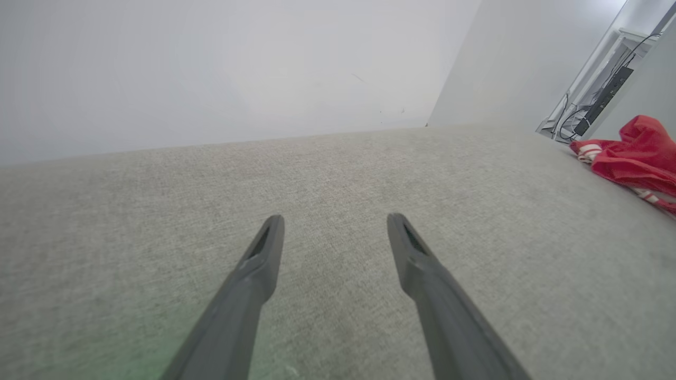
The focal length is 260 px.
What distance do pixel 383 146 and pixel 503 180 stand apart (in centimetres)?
12.1

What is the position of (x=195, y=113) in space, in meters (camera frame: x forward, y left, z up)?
(0.343, 0.186, 0.089)

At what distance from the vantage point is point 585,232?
202mm

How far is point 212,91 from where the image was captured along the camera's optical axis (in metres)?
0.339

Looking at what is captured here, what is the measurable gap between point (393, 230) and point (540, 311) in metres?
0.107

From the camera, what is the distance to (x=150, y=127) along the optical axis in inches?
12.77

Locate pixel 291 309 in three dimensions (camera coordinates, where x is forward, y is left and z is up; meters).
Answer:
(0.110, 0.018, -0.055)

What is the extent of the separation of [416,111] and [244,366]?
585 millimetres

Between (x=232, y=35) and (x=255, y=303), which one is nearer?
(x=255, y=303)

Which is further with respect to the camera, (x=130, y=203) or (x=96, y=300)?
(x=130, y=203)

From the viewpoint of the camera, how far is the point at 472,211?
0.192 meters

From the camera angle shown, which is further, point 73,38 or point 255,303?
point 73,38

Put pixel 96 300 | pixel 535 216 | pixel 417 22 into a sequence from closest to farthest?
pixel 96 300 → pixel 535 216 → pixel 417 22

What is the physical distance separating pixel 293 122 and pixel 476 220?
32.5cm

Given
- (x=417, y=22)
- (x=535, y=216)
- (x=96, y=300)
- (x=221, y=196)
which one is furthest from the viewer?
(x=417, y=22)

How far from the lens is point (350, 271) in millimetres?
130

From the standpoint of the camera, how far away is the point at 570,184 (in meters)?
0.278

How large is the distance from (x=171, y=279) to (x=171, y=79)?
11.18 inches

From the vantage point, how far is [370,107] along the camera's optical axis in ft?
1.637

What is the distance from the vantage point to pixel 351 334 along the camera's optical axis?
0.105m

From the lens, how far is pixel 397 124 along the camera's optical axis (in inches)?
22.39

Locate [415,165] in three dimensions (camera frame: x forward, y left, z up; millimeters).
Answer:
(240, -74, 13)

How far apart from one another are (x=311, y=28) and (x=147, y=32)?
197mm
